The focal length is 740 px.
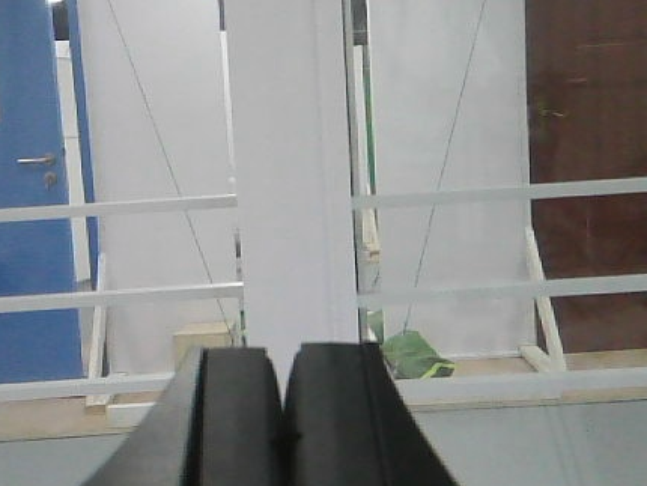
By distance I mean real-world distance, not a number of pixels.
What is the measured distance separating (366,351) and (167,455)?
0.108ft

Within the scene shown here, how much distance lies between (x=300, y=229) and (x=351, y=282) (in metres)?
0.05

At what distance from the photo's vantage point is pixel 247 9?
515 mm

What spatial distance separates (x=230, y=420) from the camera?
0.300ft

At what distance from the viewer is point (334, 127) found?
53.0 cm

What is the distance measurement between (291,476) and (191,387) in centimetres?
2.1

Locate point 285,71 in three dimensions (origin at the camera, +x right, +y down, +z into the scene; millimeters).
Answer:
(-25, -114, 487)

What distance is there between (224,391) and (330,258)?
1.344ft

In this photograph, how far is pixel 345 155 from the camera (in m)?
0.54

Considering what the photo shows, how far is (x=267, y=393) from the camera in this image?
0.318 ft

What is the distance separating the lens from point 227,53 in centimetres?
52.6

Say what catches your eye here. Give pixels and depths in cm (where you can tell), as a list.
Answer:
- white frame post (286, 104): 49.0 cm
- brown door (629, 104)

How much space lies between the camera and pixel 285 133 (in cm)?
49.2

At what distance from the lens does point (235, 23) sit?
0.52m

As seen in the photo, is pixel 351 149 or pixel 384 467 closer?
pixel 384 467

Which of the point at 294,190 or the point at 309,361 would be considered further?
the point at 294,190

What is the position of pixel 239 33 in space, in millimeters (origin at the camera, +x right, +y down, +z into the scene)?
(-59, -149, 518)
